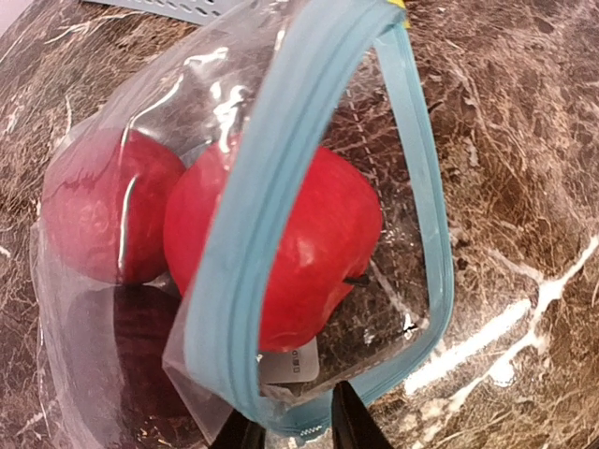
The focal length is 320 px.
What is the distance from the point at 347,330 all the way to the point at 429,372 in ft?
0.15

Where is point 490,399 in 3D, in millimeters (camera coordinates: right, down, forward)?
(101, 88, 124)

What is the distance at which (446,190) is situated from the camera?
0.474 ft

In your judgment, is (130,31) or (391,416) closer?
(391,416)

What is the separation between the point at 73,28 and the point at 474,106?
35.5 cm

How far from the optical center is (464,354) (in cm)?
13.1

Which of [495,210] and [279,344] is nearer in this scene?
[279,344]

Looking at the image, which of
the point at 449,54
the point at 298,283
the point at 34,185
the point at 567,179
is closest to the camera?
the point at 298,283

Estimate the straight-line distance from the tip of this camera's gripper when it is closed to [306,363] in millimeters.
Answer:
54

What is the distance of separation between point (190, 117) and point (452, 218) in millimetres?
148

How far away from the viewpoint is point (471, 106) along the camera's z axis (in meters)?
0.15

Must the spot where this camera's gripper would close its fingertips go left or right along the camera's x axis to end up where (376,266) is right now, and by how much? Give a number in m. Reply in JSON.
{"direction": "right", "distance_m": 0.037}

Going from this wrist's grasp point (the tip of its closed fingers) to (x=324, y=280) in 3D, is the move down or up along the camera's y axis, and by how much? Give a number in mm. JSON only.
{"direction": "up", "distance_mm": 38}

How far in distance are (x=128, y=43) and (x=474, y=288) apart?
0.935 ft

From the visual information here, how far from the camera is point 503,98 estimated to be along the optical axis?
0.14m

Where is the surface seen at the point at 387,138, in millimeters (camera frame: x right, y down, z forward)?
(49, -44, 154)

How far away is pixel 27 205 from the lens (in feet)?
0.66

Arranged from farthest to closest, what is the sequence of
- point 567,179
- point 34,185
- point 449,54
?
point 34,185 → point 449,54 → point 567,179

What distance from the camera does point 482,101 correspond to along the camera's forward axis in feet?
0.48

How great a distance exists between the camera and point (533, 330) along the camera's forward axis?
0.409 feet

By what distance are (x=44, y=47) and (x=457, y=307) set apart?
42.8 centimetres

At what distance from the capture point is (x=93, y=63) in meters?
0.21

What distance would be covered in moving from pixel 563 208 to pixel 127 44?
1.033ft

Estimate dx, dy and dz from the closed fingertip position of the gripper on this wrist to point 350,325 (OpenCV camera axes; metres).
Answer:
(0.025, -0.007, 0.052)

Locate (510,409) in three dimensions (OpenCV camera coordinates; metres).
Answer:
(0.113, 0.095, 0.120)

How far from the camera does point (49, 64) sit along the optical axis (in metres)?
0.23

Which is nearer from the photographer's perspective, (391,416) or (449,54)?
(391,416)
